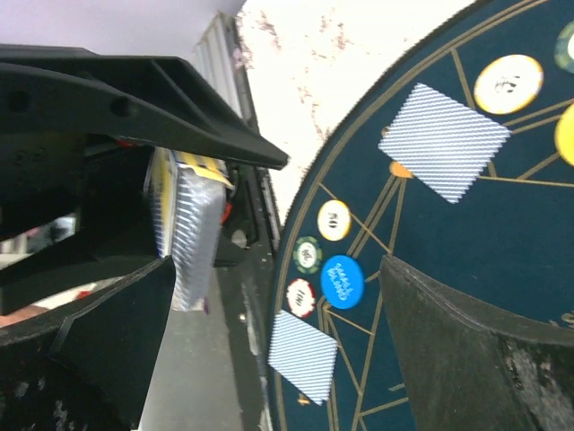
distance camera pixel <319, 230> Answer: 366 millimeters
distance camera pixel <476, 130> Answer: 255 millimeters
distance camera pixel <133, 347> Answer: 111 millimeters
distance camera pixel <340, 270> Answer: 336 millimeters
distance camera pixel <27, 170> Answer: 140 millimeters
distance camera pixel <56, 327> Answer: 78 millimeters
